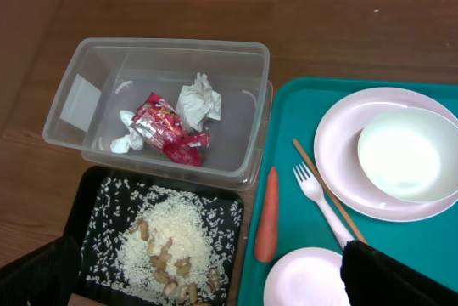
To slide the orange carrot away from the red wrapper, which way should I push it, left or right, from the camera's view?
right
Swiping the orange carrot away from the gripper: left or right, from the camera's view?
right
